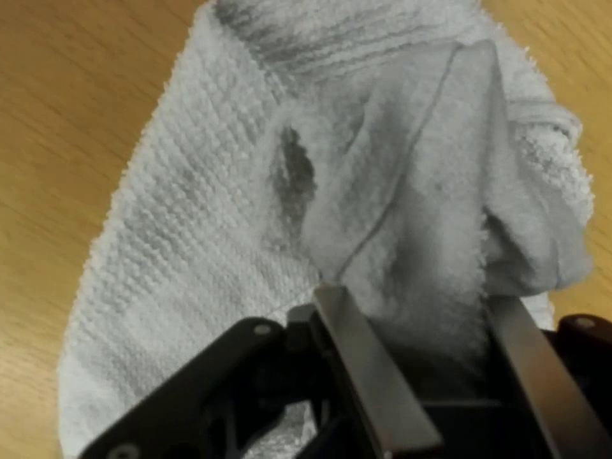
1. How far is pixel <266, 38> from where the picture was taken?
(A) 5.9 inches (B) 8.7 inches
(A) 5.9 inches
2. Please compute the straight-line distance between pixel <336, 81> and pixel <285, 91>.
0.7 inches
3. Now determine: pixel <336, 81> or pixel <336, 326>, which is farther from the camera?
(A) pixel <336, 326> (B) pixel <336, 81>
(B) pixel <336, 81>
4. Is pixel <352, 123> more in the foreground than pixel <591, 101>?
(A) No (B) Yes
(B) Yes
